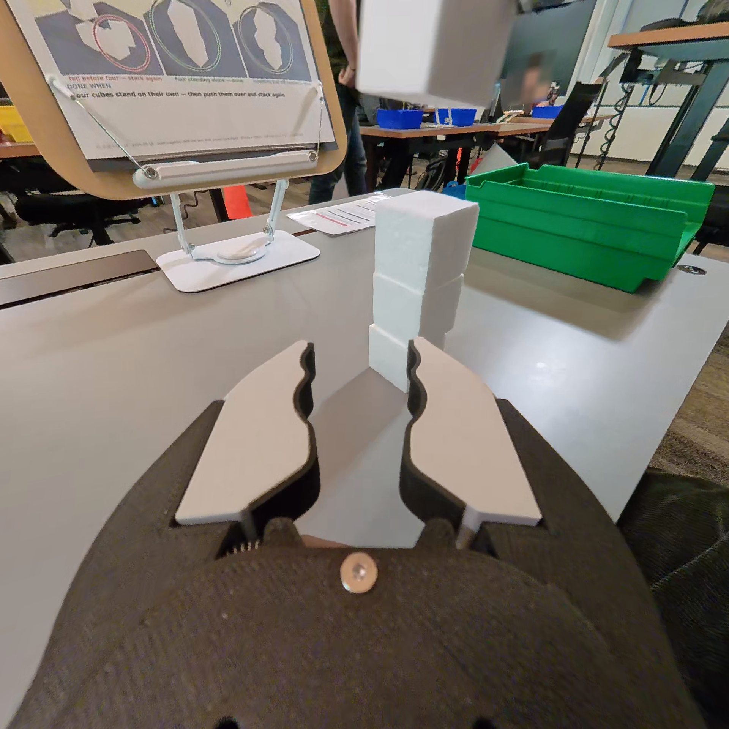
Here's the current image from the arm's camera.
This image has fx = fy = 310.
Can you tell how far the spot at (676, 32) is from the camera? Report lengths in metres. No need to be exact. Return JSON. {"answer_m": 1.03}
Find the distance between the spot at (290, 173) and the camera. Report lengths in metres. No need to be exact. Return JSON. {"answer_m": 0.40}
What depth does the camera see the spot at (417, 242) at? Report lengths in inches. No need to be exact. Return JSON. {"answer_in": 7}
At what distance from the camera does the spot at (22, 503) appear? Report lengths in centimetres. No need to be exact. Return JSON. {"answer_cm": 20}
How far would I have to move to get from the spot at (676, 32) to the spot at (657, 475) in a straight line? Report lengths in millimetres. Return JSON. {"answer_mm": 1640}
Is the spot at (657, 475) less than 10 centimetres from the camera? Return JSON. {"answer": false}
